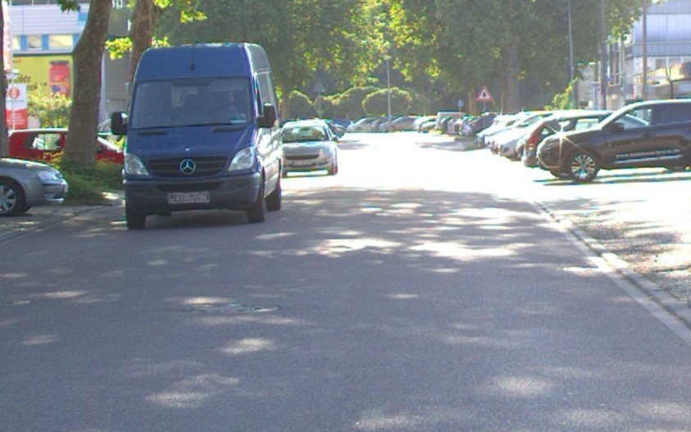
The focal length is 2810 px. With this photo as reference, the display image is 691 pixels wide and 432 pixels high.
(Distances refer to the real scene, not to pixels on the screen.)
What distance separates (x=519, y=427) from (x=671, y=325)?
723 cm

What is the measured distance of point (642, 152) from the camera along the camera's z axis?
60.6 meters

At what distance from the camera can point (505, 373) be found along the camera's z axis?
1553 centimetres

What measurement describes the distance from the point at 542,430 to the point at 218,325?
693cm

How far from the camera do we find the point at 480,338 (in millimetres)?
18381

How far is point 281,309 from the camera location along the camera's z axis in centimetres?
2098

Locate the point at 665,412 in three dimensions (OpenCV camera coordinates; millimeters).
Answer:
(1528, 934, 13384)

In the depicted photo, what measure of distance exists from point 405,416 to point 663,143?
47909 mm

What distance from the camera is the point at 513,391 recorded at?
14.5m

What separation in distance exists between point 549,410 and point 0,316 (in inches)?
332

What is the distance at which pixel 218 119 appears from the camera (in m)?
40.5

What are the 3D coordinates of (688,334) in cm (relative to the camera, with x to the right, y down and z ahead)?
(232, 79, 1889)

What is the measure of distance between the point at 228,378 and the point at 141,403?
145cm

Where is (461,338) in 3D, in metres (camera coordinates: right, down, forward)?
(0.76, 0.79, 18.36)

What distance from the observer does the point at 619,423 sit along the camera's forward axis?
12866mm

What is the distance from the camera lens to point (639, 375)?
15437 mm

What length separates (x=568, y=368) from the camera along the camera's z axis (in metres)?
15.9
